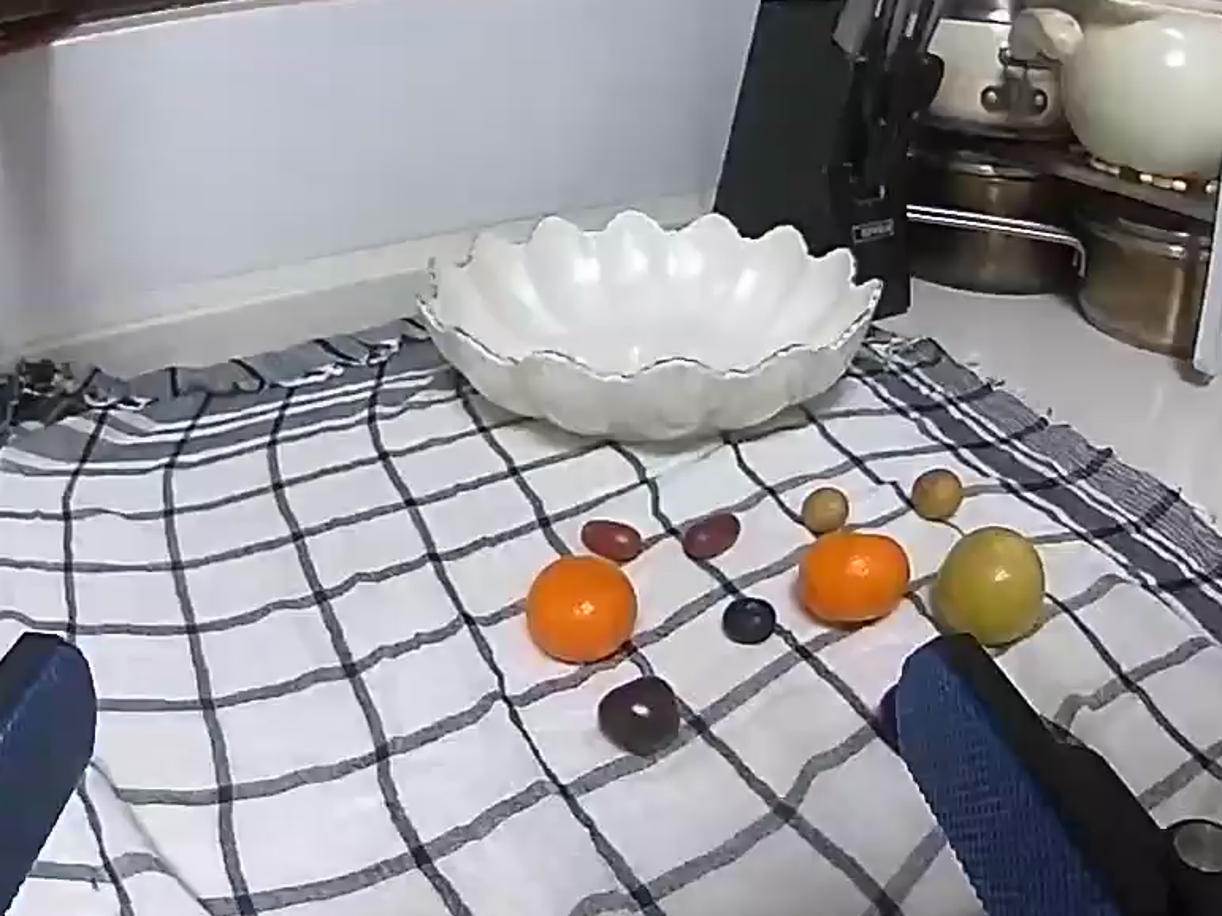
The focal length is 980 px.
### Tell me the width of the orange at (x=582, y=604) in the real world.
roughly 4.4 centimetres

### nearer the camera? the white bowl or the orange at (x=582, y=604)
the orange

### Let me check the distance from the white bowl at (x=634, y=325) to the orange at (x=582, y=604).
roughly 34.2 centimetres

